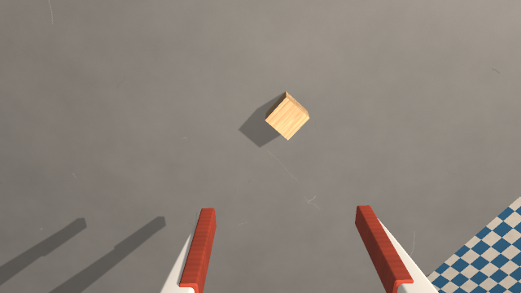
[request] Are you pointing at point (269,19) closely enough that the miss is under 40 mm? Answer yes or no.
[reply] no
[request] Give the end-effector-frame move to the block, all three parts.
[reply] Along the gripper's own axes, the block is offset from the fingertips by 10 mm right, 9 mm up and 120 mm forward.
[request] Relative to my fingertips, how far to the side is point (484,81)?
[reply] Seen from the wrist camera, point (484,81) is offset from the fingertips by 169 mm right.
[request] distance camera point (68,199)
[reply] Seen from the camera, point (68,199) lies at a depth of 314 mm.
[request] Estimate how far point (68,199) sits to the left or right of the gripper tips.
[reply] The sideways correction needed to align the end effector with point (68,199) is 201 mm left.
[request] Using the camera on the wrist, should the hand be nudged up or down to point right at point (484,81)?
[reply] In the wrist camera image, pointing straight at point (484,81) requires the gripper to move up.
